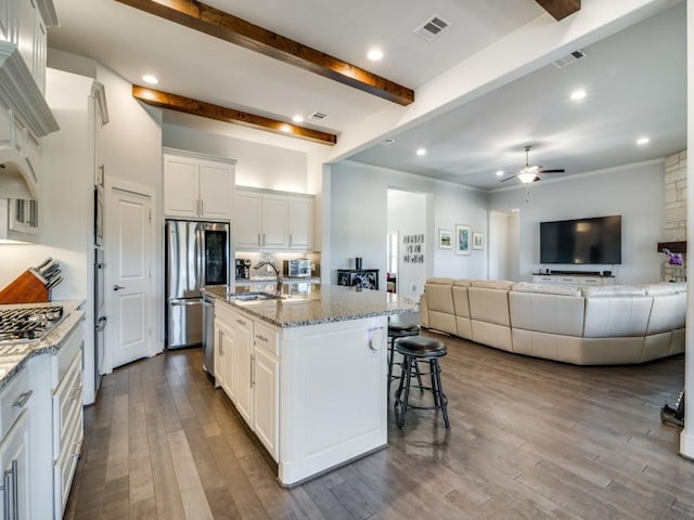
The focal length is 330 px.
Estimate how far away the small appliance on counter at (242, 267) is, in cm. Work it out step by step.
Edges: (242, 258), (242, 279)
Actual size ≈ 34.2 cm
Apparent size = 279 − 258 = 21 px
Distance from the camera = focal length × actual size ÷ apparent size = 330 × 34.2 ÷ 21 = 537.4 cm
